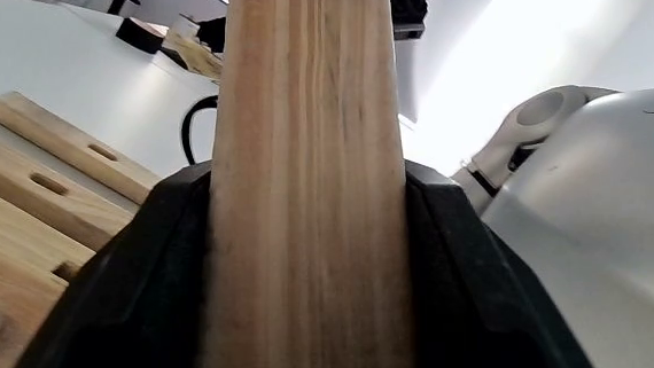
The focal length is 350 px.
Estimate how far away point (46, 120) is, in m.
0.343
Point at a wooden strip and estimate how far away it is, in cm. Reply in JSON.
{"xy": [16, 112], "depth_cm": 32.9}
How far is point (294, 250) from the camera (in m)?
0.069
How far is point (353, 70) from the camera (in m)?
0.083
